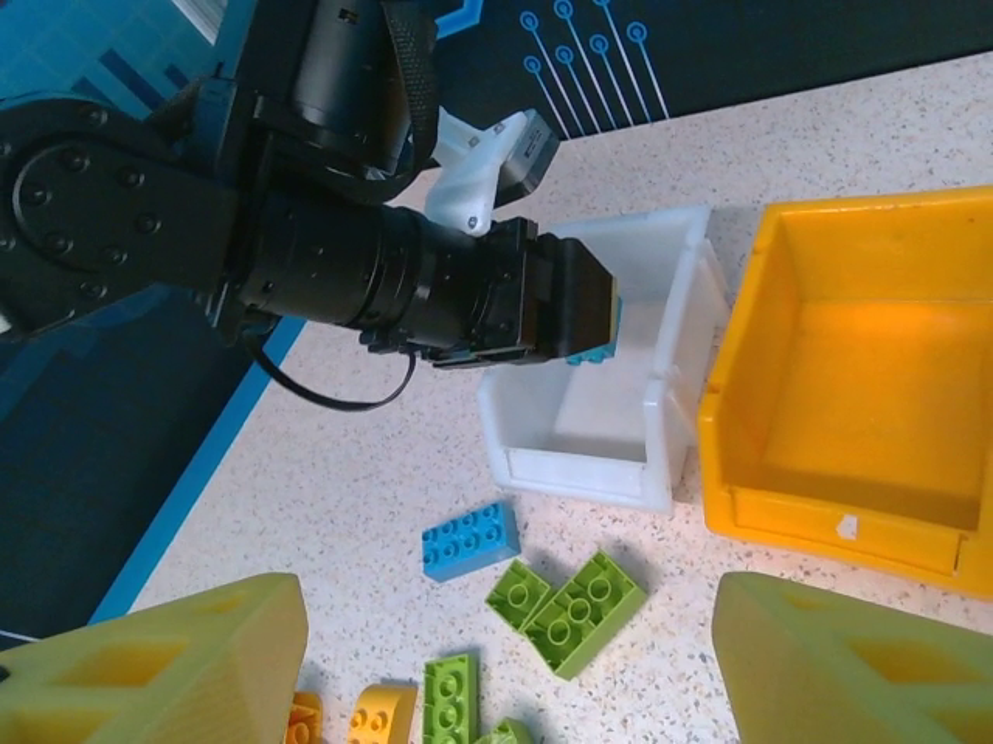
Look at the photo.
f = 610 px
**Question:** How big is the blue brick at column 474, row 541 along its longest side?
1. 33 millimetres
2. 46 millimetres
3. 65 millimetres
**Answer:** 3

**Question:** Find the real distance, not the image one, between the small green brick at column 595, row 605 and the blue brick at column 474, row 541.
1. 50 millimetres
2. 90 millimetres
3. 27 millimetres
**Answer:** 2

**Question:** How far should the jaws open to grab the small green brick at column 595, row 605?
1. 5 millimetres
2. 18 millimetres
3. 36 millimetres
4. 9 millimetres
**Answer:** 3

